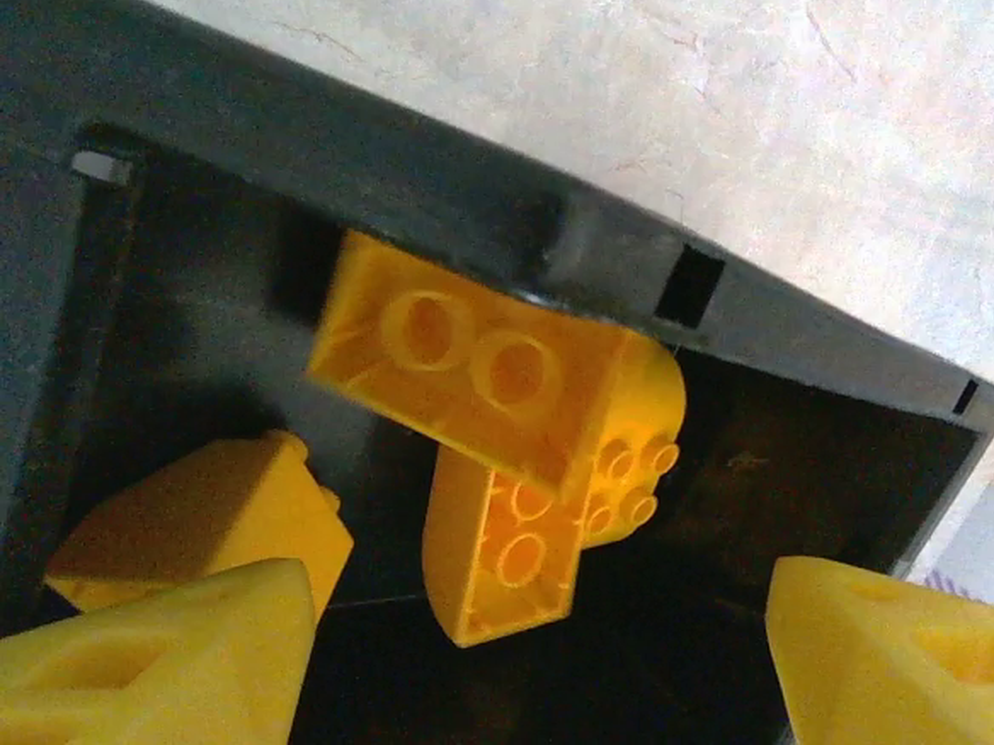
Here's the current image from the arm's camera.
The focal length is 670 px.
[request] Is the yellow plastic bricks @ 494,375 beyond where the jaws end up after a 0.01 m advance along their pointing direction? Yes or no?
[reply] yes
[request] How far is the yellow plastic bricks @ 494,375 laterally from where the fingertips are, in m?
[reply] left by 0.007 m
